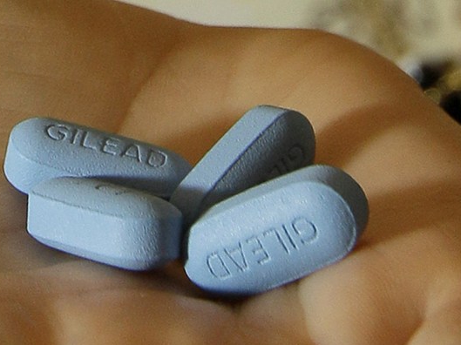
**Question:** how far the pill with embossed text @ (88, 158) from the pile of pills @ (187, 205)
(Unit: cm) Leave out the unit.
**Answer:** 1.2

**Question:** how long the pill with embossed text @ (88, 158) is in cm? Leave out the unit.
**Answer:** 1.9

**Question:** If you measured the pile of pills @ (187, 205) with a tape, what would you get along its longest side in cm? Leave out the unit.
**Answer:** 3.5

